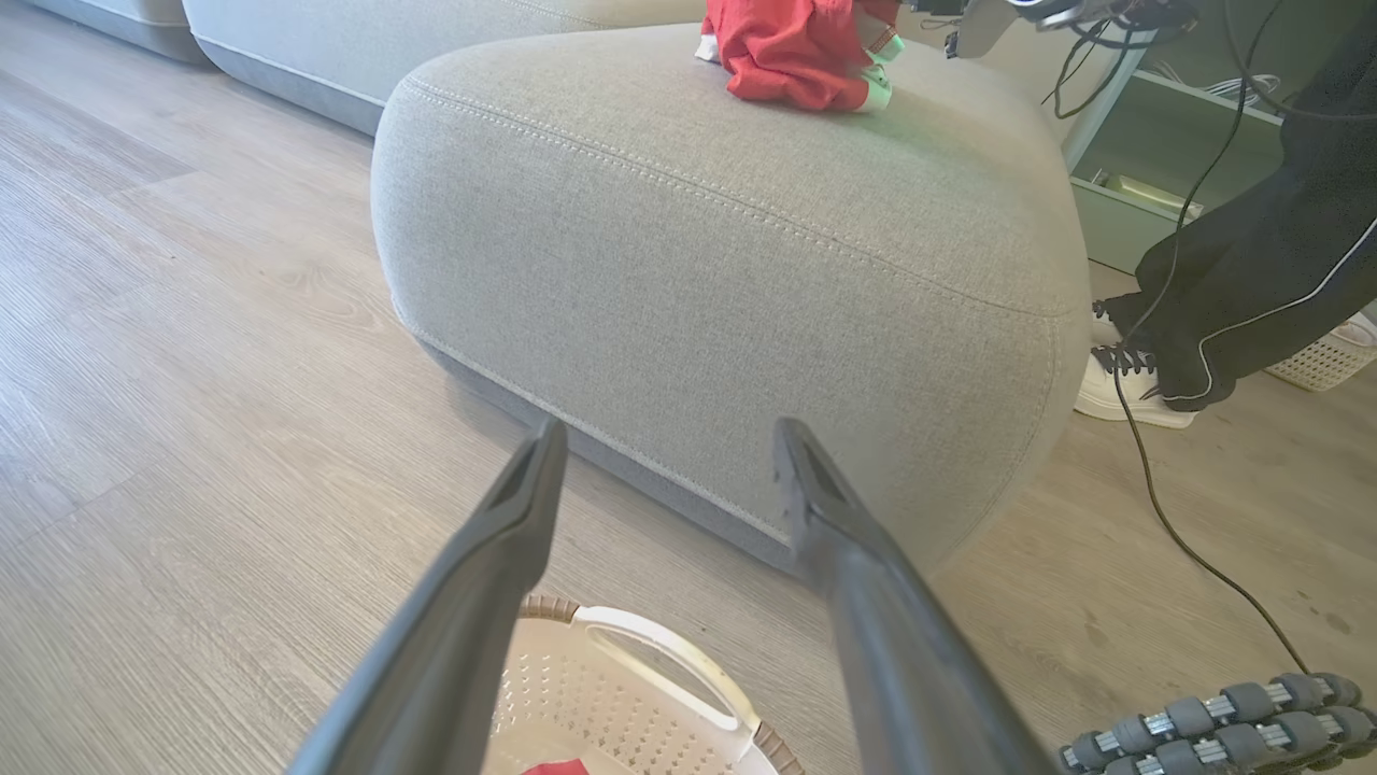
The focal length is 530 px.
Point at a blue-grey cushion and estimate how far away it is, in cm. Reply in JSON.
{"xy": [700, 262], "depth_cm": 32.6}
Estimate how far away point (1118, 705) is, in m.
0.475
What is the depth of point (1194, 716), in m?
0.293
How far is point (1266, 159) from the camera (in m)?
1.169
